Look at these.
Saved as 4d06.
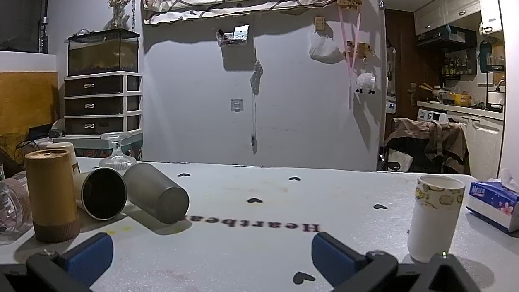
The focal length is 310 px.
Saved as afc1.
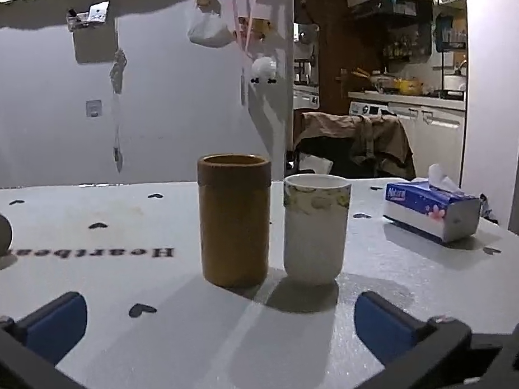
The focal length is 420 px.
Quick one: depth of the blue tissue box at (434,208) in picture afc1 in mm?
474 millimeters, roughly.
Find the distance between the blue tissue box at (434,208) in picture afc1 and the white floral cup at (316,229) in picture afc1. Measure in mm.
It's about 211 millimeters.
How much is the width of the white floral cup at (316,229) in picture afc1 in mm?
Around 57 millimeters across.
